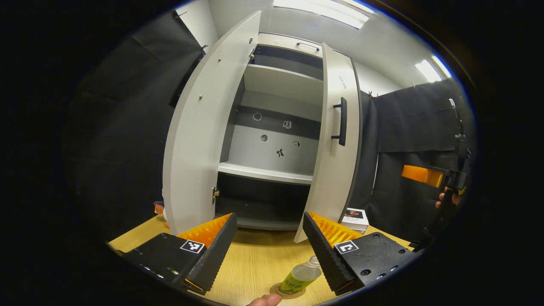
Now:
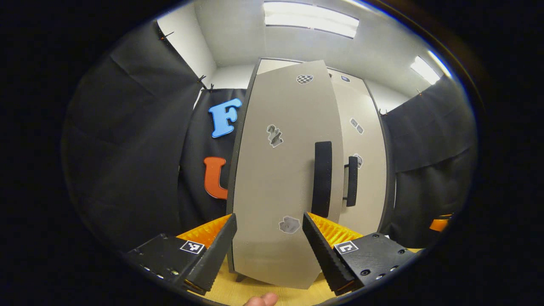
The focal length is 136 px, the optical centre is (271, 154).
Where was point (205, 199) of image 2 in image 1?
hidden
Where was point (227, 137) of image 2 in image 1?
hidden
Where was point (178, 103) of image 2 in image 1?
[179, 66]
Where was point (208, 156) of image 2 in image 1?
hidden
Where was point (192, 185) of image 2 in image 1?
hidden
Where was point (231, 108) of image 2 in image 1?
hidden
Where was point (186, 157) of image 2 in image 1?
hidden
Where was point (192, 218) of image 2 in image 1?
hidden
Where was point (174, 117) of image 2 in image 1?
[174, 78]
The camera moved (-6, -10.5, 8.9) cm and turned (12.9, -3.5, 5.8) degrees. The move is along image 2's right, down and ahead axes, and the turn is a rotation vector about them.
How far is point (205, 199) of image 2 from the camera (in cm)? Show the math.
Match in image 1: hidden, so can't triangulate
Estimated depth ≈ 79.3 cm
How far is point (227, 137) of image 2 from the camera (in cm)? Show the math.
Match in image 1: hidden, so can't triangulate
Estimated depth ≈ 93.0 cm
